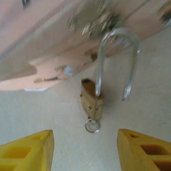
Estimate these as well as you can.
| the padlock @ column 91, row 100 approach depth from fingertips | 33 millimeters |
